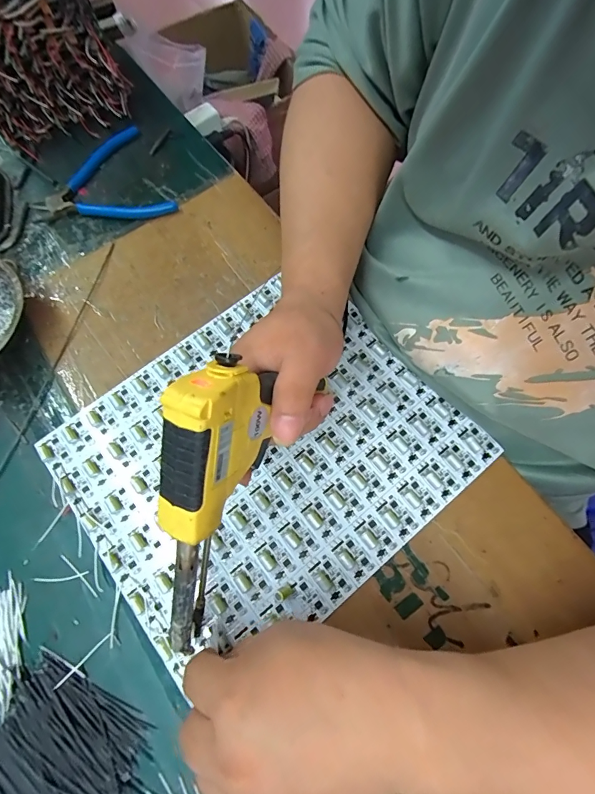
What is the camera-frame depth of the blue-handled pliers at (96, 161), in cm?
40.3
